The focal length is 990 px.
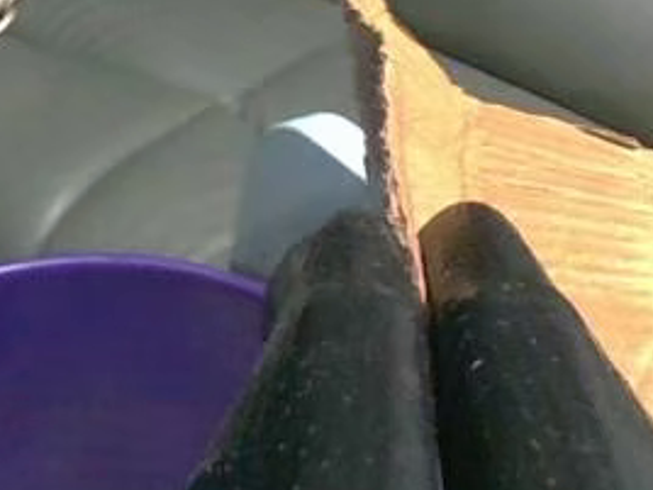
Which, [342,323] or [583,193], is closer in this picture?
[342,323]

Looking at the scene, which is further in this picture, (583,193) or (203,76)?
(203,76)

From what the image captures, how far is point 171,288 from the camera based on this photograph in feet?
1.421

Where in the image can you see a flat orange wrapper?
(634, 327)

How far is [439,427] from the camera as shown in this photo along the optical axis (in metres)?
0.069

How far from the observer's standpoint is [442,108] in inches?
6.28

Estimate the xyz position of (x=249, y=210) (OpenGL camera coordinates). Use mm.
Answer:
(-38, 17, -492)

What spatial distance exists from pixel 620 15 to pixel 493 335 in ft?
2.908

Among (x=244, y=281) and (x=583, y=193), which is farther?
(x=244, y=281)

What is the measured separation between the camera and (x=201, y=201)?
0.713 meters

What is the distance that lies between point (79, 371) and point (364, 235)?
1.249 feet

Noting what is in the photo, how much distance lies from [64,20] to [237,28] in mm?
157

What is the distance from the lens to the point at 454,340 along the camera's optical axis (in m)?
0.075

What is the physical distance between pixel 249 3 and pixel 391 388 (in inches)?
36.53

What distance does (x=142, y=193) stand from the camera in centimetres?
70.8

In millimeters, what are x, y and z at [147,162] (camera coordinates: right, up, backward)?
(-133, 62, -736)

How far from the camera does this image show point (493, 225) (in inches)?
4.33

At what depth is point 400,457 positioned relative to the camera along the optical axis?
61 mm
